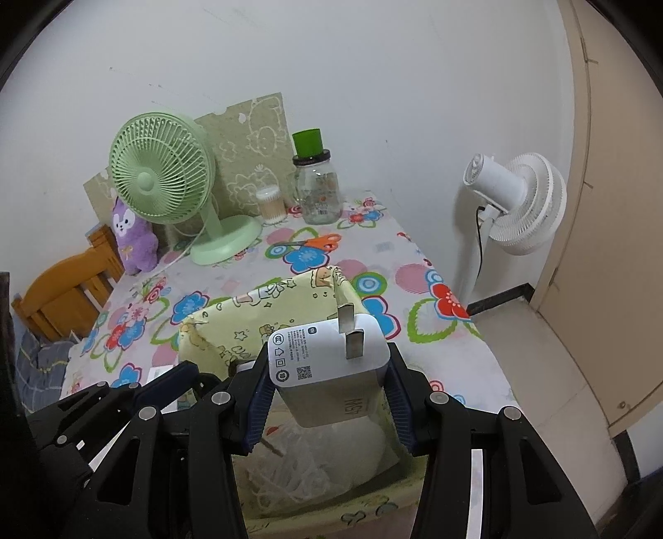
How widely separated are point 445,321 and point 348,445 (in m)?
0.192

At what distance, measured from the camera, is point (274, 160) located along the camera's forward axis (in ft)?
1.742

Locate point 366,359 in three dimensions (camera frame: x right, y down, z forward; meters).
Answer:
(0.014, 0.028, 0.091)

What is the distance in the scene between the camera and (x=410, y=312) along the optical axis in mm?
298

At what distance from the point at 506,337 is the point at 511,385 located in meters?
0.255

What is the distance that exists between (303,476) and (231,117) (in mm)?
617

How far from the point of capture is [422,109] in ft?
1.618

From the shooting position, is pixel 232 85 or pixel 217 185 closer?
pixel 232 85

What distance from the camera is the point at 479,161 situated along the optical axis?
0.473m

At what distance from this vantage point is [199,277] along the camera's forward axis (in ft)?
1.444

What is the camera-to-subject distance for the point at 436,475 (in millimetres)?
45

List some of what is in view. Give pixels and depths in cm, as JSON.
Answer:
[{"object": "large white plug charger", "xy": [327, 365], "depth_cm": 9.1}, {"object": "white floor fan", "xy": [522, 203], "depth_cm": 46.2}]

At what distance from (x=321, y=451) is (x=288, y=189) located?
1.835ft

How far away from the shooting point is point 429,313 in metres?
0.291

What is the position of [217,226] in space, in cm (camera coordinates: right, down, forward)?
(-23.5, -12.1, 49.1)

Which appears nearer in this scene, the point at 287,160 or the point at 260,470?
the point at 260,470

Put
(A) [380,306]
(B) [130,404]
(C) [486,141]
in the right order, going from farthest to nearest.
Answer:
1. (C) [486,141]
2. (A) [380,306]
3. (B) [130,404]

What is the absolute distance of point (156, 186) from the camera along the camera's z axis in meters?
0.313
